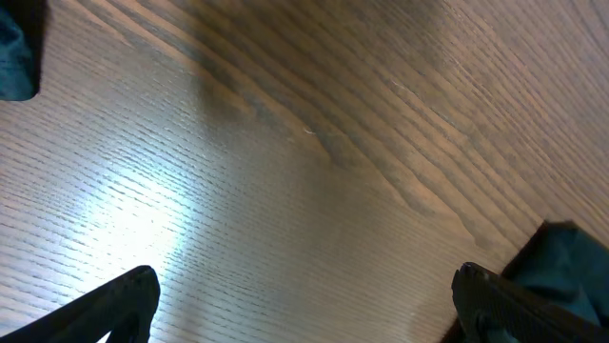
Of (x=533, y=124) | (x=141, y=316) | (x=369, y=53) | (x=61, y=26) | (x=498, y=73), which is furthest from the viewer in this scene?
(x=533, y=124)

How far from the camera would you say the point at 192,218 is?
0.664 ft

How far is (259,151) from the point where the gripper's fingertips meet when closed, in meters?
0.12

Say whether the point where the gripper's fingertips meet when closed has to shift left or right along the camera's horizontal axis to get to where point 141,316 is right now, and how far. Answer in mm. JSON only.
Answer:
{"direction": "left", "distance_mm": 46}

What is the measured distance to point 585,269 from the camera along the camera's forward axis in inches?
12.15

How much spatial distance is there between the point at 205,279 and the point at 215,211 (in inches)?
2.04

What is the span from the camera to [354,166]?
22.2 centimetres

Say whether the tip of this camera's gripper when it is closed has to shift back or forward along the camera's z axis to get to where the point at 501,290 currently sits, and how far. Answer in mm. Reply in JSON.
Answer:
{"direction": "back", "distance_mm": 21}

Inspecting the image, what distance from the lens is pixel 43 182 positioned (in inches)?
6.86

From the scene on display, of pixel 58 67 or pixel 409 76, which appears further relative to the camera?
pixel 409 76

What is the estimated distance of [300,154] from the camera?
0.21 m

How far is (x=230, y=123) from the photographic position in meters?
0.19

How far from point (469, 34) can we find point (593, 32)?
118 mm

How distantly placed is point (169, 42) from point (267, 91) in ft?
0.20

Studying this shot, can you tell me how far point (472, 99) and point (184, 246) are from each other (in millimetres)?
235

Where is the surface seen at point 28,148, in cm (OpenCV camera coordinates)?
(-15.3, -1.3, 16.8)

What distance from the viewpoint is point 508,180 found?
0.26m

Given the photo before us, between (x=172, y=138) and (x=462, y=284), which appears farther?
(x=172, y=138)

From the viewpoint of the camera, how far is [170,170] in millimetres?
191

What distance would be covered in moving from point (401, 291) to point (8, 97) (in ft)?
0.96

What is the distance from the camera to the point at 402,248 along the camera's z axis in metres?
0.25

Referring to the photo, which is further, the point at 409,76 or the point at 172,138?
the point at 409,76

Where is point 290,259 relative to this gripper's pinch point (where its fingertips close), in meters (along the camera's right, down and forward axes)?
(-0.011, 0.031, 0.134)

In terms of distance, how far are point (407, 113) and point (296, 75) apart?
8.6cm

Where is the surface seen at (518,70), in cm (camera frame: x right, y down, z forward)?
(16.4, -7.9, 23.7)

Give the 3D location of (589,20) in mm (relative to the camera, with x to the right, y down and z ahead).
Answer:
(223, -119, 242)

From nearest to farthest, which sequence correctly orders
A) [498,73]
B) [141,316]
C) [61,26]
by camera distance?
[141,316]
[61,26]
[498,73]
